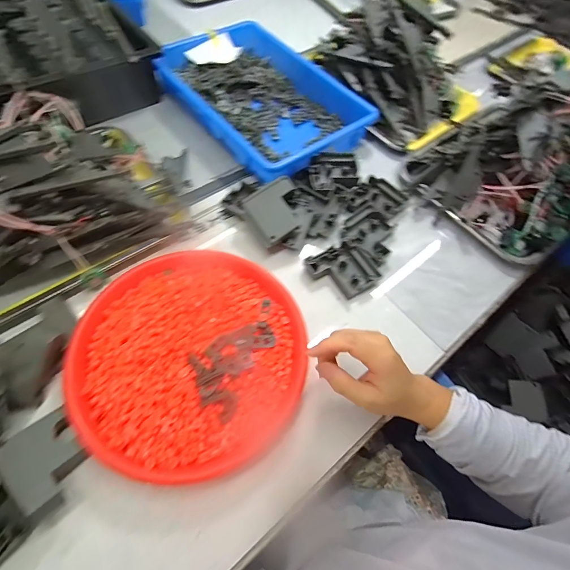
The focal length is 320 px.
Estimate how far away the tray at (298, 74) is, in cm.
58.6
